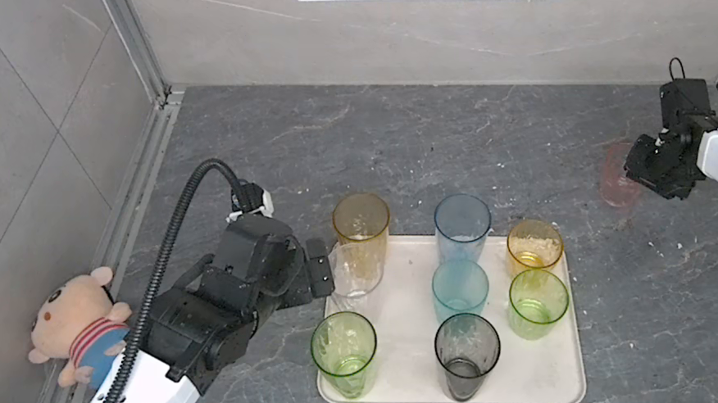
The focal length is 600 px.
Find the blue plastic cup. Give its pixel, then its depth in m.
(463, 219), 0.905 m
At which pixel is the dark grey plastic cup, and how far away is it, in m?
(468, 347), 0.719 m
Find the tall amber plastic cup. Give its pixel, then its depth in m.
(361, 240), 0.852 m
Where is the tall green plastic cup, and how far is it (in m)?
(343, 354), 0.851 m
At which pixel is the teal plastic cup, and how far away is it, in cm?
(458, 285), 91.7 cm
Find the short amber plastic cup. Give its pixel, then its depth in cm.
(533, 246), 97.1 cm
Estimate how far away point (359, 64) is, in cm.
123.5
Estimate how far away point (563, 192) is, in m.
1.071
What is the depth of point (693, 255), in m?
0.996
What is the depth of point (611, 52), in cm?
121.0
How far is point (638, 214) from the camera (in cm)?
104.7
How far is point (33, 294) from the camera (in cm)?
86.5
